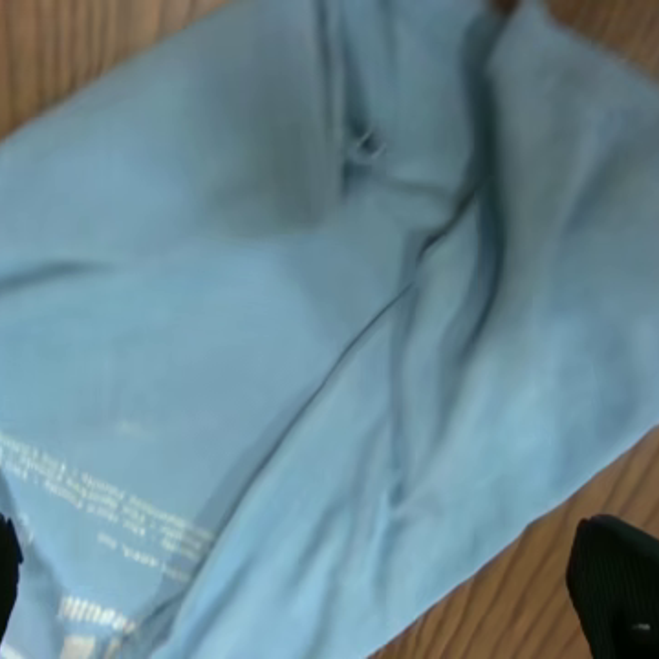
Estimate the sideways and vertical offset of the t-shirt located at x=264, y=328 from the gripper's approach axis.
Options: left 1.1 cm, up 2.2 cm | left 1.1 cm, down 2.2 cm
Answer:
left 1.1 cm, down 2.2 cm
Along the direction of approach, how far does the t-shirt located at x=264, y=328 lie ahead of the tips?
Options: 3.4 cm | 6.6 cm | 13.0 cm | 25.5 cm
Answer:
13.0 cm
